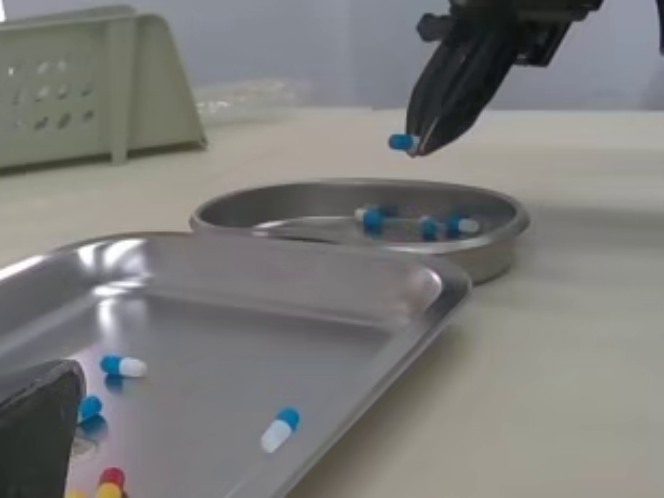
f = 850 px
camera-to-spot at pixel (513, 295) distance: 0.371 m
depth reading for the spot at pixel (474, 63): 0.406 m
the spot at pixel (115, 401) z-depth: 0.302 m
